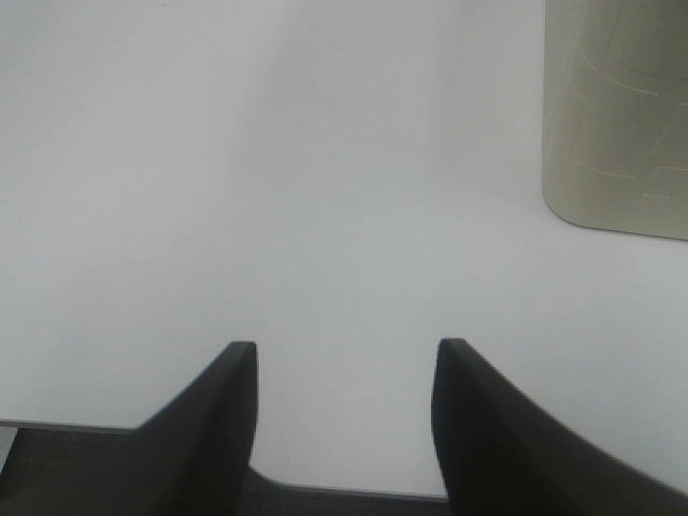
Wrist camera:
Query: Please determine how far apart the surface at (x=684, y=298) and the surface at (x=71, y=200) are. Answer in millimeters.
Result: Approximately 434 millimeters.
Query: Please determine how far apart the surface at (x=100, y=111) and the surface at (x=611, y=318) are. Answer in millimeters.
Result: Approximately 425 millimeters.
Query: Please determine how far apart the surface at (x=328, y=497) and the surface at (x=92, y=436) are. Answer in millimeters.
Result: Approximately 144 millimeters.
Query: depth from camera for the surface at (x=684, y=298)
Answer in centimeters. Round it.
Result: Approximately 35 centimeters.
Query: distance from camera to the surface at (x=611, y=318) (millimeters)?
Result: Approximately 341 millimeters.
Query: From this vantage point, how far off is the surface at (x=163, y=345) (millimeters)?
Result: Approximately 347 millimeters.
